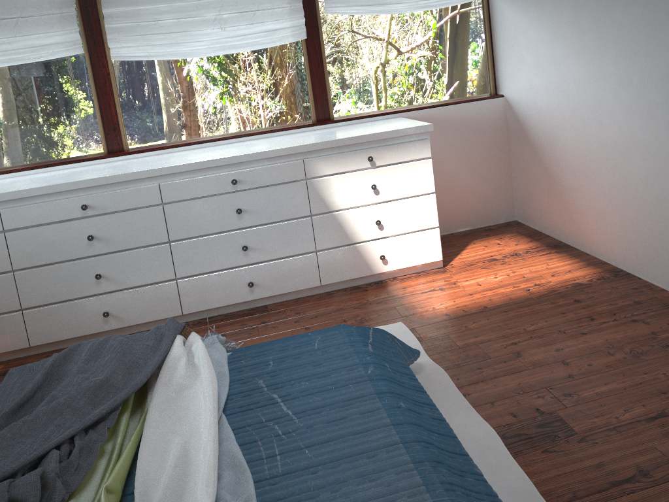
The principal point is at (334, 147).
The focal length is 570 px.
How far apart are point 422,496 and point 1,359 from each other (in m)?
2.57

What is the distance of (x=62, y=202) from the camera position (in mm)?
2913

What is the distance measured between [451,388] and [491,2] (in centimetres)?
273

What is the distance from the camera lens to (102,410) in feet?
5.25

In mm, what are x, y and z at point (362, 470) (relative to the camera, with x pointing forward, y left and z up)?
(1422, -69, -805)

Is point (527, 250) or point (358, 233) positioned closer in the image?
point (358, 233)

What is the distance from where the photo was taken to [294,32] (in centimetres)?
368

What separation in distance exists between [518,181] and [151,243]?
250cm

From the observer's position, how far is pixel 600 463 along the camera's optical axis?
5.72 feet

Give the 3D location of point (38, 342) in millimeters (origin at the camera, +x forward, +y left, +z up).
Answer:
(2970, 1540, -1014)

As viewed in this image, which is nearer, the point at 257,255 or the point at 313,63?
the point at 257,255

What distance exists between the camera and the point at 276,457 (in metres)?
1.51

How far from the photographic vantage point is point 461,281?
3.21m

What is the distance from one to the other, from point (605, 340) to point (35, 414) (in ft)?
7.04

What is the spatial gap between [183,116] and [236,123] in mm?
341

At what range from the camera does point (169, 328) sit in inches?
82.0

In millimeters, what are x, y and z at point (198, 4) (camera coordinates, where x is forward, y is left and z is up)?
(3548, 844, 891)

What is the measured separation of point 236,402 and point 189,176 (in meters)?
1.50

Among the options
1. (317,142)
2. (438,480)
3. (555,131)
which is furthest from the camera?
(555,131)

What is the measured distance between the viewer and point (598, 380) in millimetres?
2149

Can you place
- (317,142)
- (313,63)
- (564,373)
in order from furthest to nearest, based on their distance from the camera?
(313,63), (317,142), (564,373)

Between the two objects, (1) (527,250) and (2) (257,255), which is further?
(1) (527,250)

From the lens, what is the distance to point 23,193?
287cm
